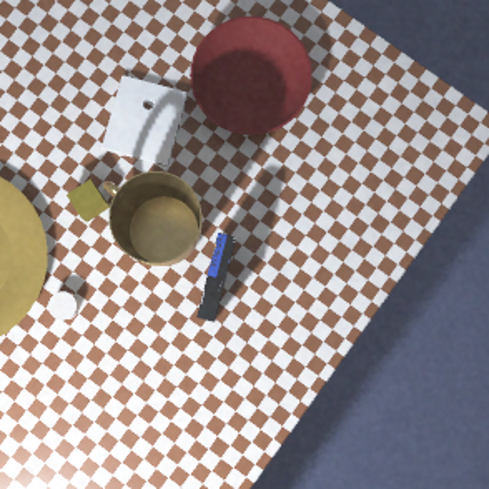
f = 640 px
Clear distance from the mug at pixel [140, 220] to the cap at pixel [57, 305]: 0.09m
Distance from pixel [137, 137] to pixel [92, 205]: 0.11m
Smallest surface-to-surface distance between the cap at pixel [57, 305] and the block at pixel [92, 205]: 0.09m
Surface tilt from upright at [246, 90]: 90 deg
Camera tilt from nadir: 6 deg
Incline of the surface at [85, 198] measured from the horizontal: 0 deg
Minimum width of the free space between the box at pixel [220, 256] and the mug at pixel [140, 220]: 0.02m
